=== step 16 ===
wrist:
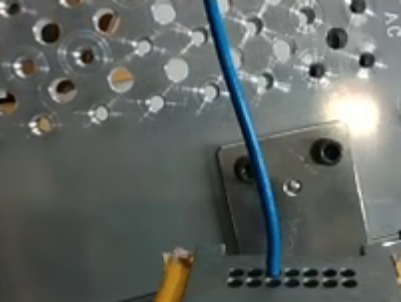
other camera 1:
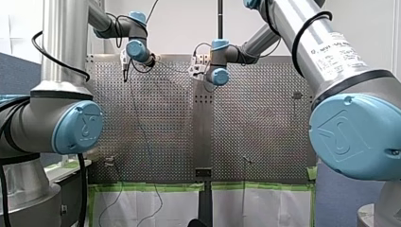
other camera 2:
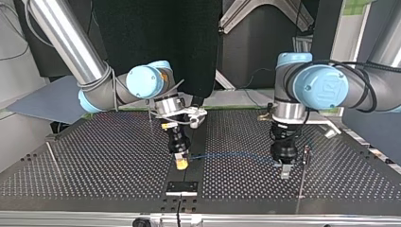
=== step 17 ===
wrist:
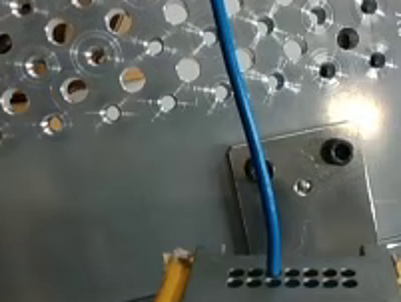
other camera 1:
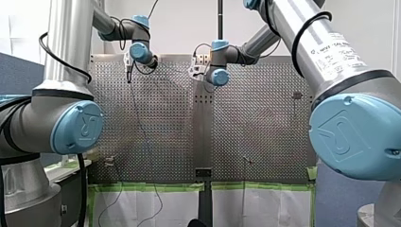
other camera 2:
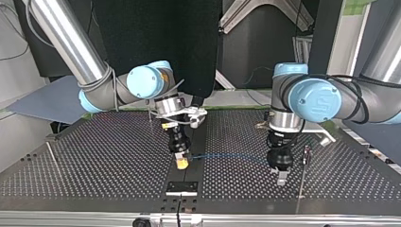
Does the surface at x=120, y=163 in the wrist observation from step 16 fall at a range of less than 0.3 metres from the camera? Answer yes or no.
yes
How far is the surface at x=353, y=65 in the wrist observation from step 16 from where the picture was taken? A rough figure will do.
0.22 metres
